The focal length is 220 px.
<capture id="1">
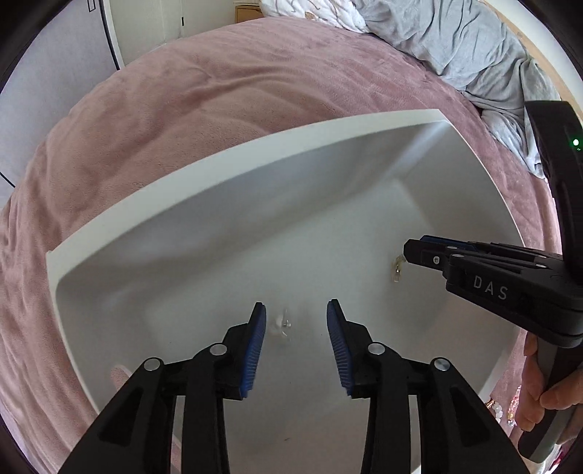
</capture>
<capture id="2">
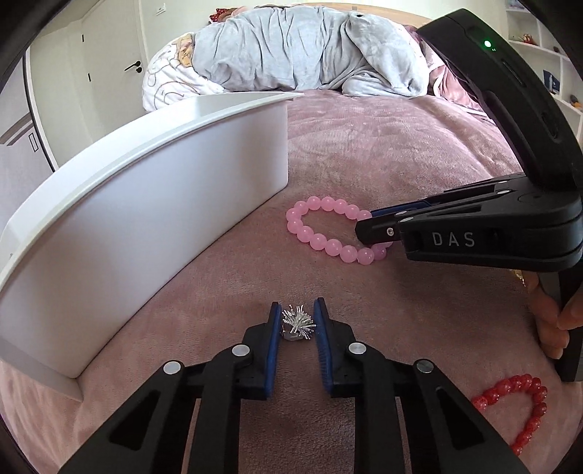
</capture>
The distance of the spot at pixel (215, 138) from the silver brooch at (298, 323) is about 5 inches.
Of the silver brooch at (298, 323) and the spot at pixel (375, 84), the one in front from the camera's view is the silver brooch at (298, 323).
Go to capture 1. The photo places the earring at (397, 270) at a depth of 8 inches.
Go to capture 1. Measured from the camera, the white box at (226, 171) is 3 inches away.
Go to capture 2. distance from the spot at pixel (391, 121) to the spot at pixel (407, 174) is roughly 8 inches
